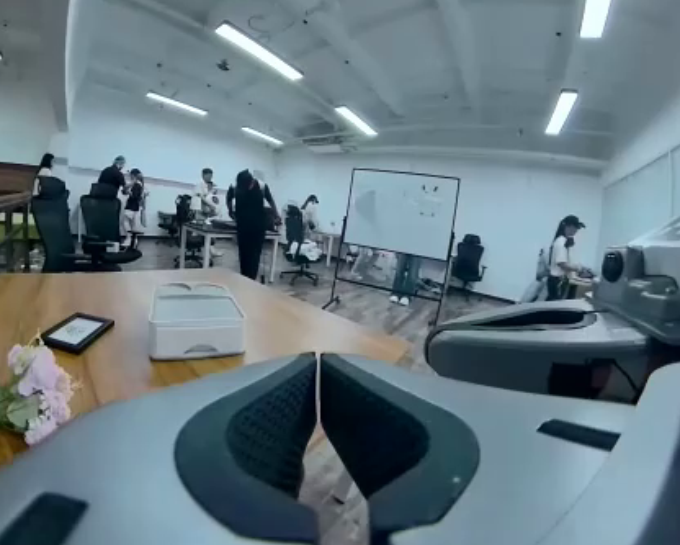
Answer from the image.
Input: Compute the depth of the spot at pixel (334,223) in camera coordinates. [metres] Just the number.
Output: 5.35
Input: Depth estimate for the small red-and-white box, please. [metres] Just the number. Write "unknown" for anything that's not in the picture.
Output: unknown
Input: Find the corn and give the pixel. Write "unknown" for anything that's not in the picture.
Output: unknown
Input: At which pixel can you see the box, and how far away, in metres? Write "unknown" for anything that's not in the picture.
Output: (195,319), 0.45 m
